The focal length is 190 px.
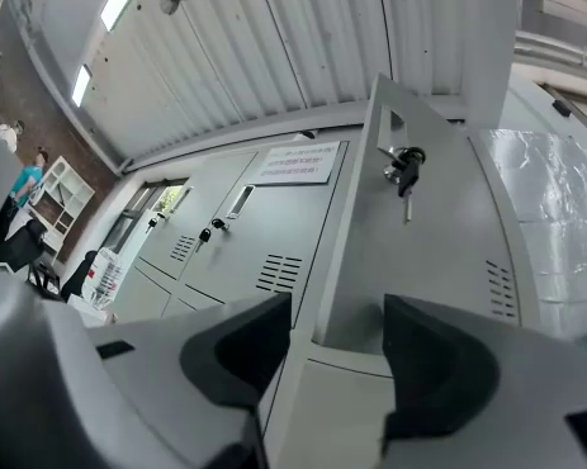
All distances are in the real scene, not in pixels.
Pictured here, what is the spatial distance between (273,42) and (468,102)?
146.0 centimetres

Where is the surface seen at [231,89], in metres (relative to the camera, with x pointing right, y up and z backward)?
(-0.642, 1.305, -1.481)

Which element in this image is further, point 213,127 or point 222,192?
point 213,127

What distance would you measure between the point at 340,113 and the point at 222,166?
3.431 feet

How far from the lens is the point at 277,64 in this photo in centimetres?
114.9

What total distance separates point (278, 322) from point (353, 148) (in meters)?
0.42

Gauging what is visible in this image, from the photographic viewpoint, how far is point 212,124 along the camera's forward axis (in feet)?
6.41

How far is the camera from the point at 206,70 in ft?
4.48

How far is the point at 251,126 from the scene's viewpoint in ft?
5.33

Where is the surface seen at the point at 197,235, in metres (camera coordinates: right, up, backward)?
(-0.234, -0.006, -0.462)

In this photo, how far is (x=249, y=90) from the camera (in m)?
1.44

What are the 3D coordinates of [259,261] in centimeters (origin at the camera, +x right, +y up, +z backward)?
(-6.0, -4.8, -34.3)

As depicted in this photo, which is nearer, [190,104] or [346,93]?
[346,93]

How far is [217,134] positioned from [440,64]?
211.7 centimetres

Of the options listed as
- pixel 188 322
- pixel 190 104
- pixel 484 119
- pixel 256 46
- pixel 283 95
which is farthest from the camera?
pixel 190 104

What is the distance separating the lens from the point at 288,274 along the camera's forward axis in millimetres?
307

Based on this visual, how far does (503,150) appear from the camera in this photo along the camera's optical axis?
0.901 feet

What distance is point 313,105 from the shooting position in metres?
1.38

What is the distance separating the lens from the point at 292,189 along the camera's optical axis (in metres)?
0.41

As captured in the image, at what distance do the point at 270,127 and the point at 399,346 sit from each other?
1742 millimetres

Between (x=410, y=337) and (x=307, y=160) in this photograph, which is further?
(x=307, y=160)

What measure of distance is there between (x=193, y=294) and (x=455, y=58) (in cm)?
172.1

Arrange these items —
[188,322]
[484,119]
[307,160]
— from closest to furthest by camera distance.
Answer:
1. [188,322]
2. [307,160]
3. [484,119]
